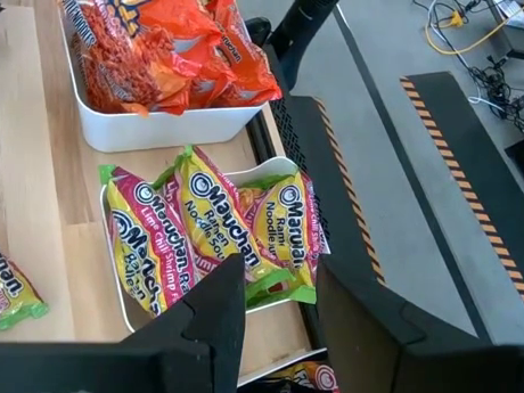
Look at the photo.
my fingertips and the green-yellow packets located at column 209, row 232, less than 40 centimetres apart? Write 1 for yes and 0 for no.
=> 1
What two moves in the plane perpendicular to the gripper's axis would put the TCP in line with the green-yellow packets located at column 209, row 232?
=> left 4.4 centimetres, down 7.8 centimetres
